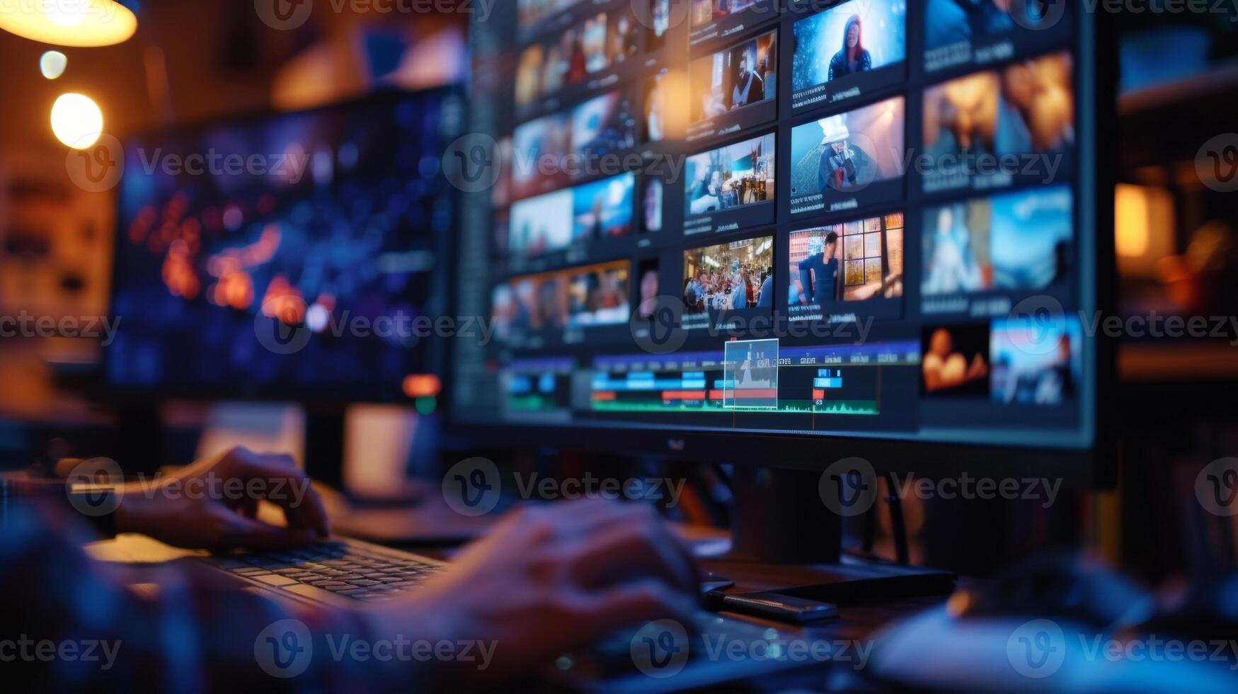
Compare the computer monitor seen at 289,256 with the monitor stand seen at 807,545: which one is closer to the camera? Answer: the monitor stand
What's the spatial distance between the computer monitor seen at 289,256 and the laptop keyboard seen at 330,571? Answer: ~80 centimeters
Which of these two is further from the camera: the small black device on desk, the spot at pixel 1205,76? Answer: the spot at pixel 1205,76
